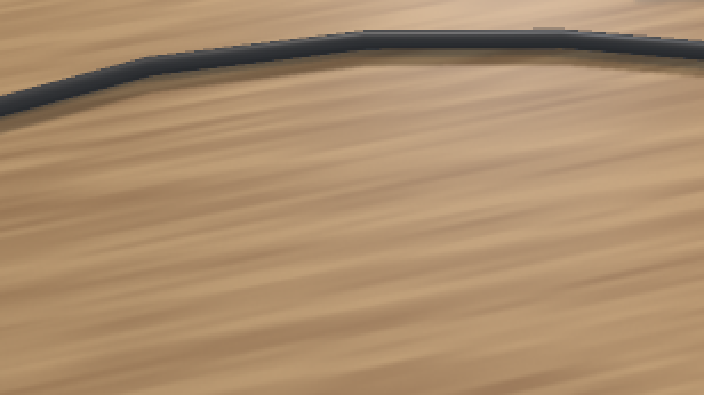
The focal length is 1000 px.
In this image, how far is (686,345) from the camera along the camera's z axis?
160 mm

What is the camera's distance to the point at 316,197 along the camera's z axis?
7.25 inches

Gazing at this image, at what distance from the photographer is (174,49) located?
0.206m

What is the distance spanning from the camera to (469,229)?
0.177m

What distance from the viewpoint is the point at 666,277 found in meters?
0.167

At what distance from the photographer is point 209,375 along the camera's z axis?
0.556 feet

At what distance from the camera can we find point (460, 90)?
0.631 feet

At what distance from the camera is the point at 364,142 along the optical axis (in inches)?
7.44
